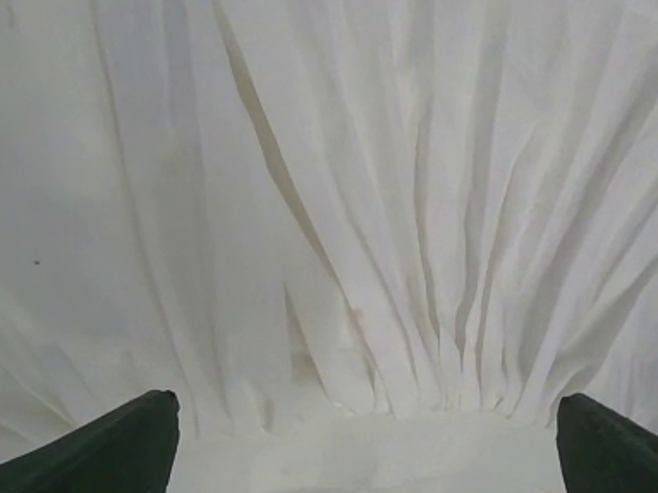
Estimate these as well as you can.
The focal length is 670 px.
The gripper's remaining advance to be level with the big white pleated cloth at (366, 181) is 11 cm.
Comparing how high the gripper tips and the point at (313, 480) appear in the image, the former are higher.
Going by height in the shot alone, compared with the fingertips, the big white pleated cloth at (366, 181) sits higher.
